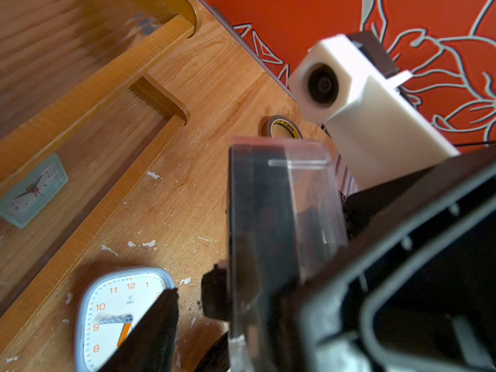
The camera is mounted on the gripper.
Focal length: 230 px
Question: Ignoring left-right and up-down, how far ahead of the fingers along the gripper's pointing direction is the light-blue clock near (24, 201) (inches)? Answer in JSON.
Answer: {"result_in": 4}

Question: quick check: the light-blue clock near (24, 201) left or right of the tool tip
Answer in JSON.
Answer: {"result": "left"}

